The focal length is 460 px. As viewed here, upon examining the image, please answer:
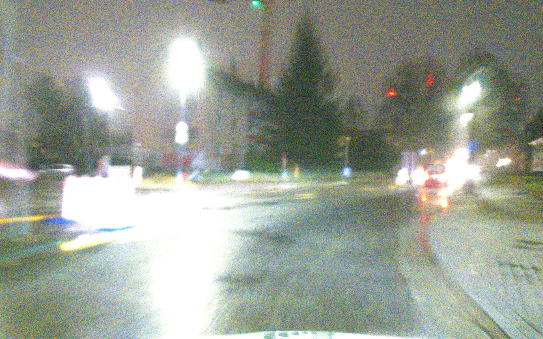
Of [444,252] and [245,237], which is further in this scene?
[245,237]

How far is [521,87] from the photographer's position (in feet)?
117

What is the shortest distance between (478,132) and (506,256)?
30398 millimetres

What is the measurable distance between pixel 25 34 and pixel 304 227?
6.78m

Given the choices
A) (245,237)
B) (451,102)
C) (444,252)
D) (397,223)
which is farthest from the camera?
(451,102)

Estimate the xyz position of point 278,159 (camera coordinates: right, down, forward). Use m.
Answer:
(0.30, -0.85, 53.09)

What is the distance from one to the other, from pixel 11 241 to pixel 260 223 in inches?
230

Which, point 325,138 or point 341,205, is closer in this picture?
point 341,205

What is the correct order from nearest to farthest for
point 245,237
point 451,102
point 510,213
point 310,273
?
point 310,273 → point 245,237 → point 510,213 → point 451,102

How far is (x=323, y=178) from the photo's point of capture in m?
45.7

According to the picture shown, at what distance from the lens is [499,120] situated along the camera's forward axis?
35.7 metres

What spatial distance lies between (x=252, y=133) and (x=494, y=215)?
41263 mm

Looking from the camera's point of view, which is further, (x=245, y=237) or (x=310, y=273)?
(x=245, y=237)

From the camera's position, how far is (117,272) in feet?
19.5

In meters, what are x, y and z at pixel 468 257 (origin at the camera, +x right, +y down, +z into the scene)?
(3.27, 1.47, 7.74)

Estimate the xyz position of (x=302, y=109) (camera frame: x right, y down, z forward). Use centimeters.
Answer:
(300, -619, 5182)

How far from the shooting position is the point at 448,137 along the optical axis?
36.2 m

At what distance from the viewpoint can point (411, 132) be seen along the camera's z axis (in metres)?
60.8

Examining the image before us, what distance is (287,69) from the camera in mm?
51942

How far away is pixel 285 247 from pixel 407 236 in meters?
3.64

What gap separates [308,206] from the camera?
645 inches

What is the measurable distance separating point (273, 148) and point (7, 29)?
45.3 metres

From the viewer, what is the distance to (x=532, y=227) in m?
12.0
